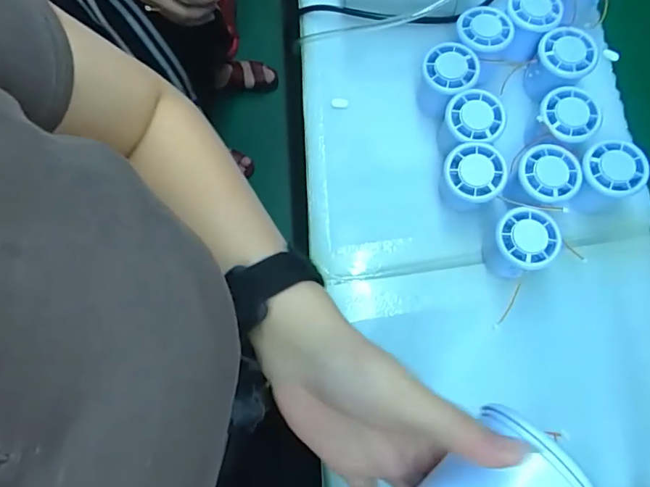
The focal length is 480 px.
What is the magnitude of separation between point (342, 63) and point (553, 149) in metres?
0.235

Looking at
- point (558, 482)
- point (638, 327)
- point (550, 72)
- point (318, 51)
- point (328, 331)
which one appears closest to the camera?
point (558, 482)

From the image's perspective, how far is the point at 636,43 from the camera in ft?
5.093

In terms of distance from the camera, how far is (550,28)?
0.472m

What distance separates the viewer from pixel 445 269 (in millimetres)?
469

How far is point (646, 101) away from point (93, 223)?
6.795ft

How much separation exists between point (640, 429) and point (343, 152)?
14.77 inches

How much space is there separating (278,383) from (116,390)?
0.283 feet

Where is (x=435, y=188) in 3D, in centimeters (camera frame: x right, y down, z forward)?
(11.3, -5.7, 48.6)

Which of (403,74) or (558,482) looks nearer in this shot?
(558,482)

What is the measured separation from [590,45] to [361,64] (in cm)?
22.7

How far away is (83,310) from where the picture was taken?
151 mm

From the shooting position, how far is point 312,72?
532 millimetres

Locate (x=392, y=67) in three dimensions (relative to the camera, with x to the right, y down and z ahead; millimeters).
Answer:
(71, -187, 507)

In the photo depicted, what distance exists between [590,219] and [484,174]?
5.09 inches

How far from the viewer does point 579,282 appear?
0.443 m

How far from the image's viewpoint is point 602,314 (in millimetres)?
431

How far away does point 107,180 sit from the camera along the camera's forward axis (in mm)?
168

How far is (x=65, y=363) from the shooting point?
14.4 cm

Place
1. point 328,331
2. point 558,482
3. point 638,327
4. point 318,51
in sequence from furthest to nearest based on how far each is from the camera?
point 318,51 → point 638,327 → point 328,331 → point 558,482

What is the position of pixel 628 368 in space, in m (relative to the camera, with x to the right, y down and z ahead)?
(0.270, 0.111, 0.421)

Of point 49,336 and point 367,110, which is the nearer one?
point 49,336

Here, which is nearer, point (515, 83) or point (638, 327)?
point (638, 327)
